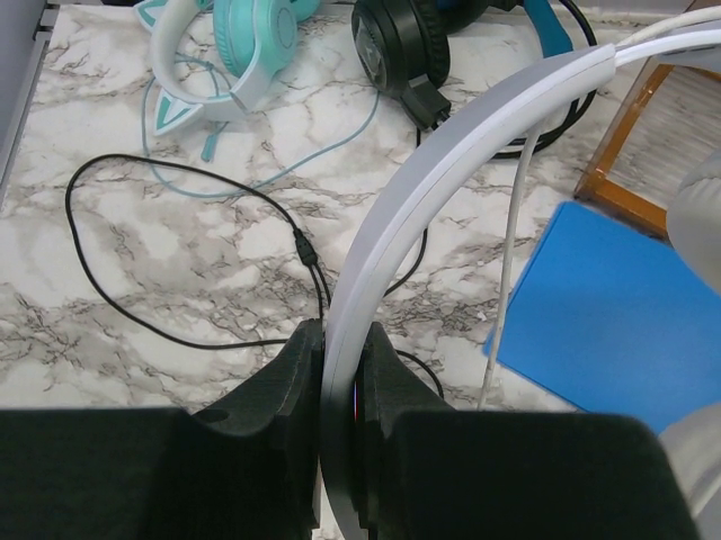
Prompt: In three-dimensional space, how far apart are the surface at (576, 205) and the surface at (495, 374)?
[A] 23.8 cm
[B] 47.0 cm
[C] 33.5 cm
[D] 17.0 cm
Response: [D]

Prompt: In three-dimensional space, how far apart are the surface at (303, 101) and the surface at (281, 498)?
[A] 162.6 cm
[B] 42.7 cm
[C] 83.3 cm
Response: [B]

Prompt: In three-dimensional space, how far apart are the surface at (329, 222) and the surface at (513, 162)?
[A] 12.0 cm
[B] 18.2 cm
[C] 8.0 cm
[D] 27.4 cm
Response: [B]

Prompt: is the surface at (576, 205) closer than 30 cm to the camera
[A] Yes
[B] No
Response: [B]

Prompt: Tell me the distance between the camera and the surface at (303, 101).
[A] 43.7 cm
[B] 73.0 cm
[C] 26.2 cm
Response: [A]

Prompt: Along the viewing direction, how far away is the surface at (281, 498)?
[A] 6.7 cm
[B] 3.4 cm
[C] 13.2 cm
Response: [A]

